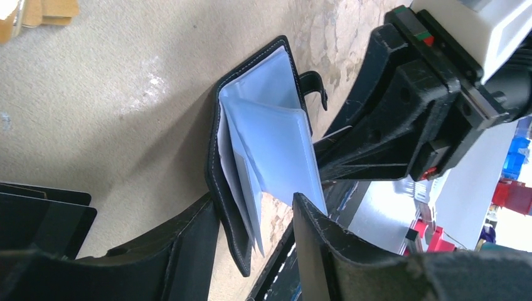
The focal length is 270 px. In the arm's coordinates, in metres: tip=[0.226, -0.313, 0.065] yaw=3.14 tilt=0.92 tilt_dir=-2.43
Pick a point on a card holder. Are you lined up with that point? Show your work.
Card holder: pixel (263, 83)
Where the gripper would land, going straight down: (235, 187)
Offset right in the image ≈ 0.055 m
Offset up in the image ≈ 0.057 m
Image right, in the arm's axes = (cos(yaw), sin(yaw)) = (cos(3.14), sin(3.14)) = (-1.000, 0.002)
Image up, in the arm's axes = (-sin(yaw), cos(yaw)) = (-0.002, -1.000)
Move = offset right × image right + offset up × image up = 0.055 × (-1.000, 0.002) + 0.057 × (-0.002, -1.000) = (-0.055, -0.057) m
Goal = tip + move = (0.226, -0.313) + (-0.055, -0.057) = (0.171, -0.370) m
Distance to move = √((-0.055)² + (-0.057)²) = 0.079 m
Lined up (within 0.02 m)? 0.079 ≥ 0.02, so no
